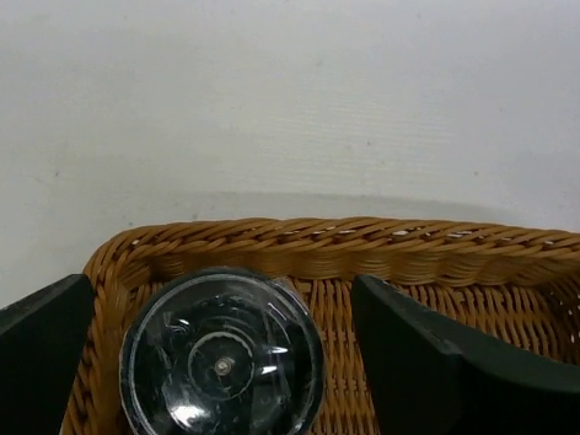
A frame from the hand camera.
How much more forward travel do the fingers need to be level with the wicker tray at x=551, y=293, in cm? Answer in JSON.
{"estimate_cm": 7.2}

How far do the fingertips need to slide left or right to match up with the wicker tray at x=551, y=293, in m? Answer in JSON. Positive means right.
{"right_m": 0.196}

